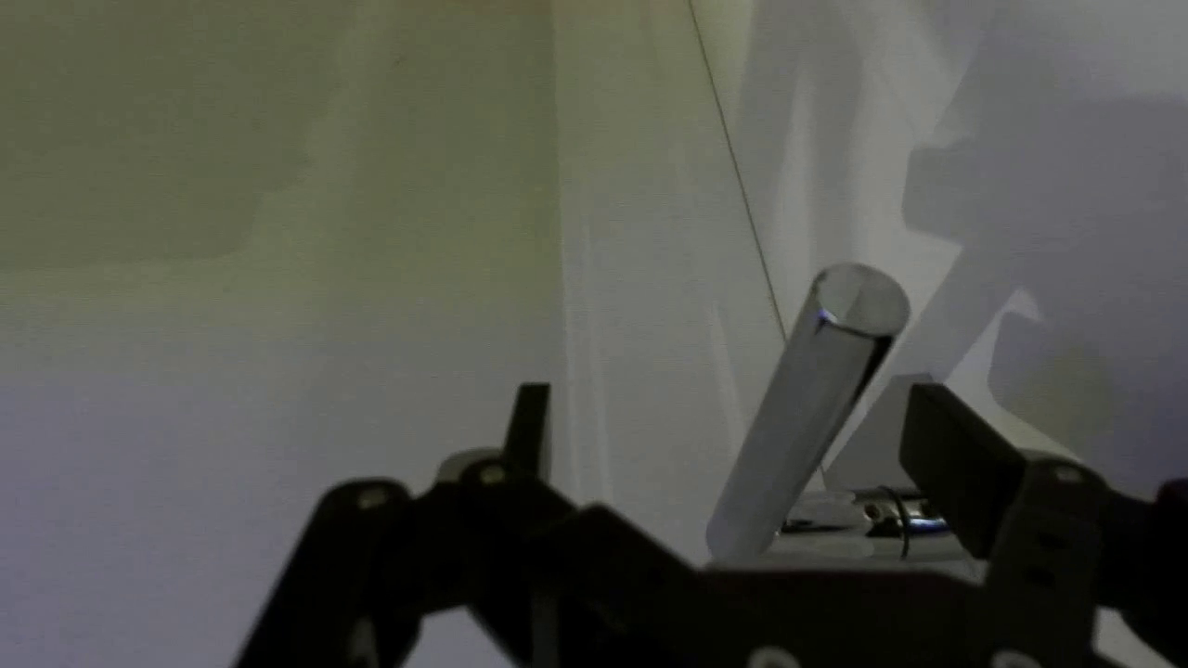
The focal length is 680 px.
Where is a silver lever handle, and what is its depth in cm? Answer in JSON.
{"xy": [851, 321], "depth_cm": 11.6}
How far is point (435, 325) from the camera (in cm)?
47.7
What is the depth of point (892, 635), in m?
0.084
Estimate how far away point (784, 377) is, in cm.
13.5
